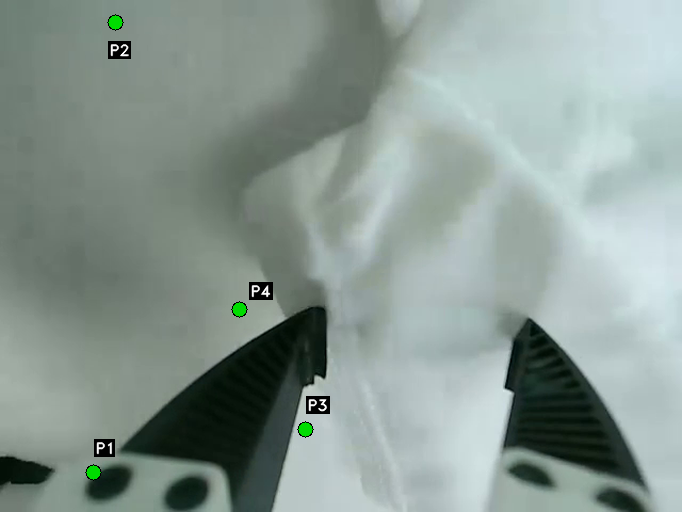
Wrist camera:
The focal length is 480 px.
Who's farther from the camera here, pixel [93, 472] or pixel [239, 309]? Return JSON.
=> {"value": "pixel [239, 309]"}
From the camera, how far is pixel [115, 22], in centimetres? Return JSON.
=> {"value_cm": 10.1}
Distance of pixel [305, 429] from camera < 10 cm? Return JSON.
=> {"value": false}
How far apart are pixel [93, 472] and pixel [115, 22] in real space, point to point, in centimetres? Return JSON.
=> {"value_cm": 8.7}
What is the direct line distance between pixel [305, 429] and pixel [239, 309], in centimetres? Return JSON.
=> {"value_cm": 5.1}
